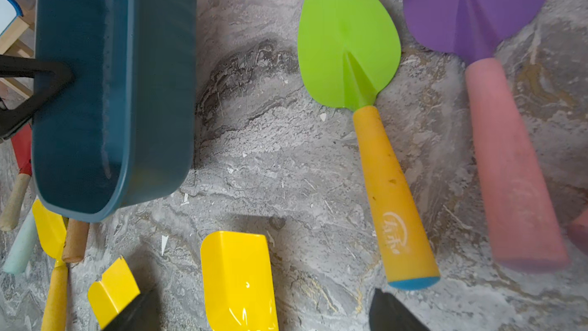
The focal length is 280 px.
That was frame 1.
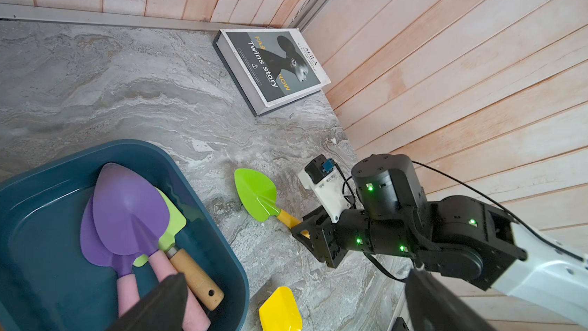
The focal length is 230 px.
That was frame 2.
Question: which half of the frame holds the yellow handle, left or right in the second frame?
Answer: left

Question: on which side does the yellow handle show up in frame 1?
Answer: right

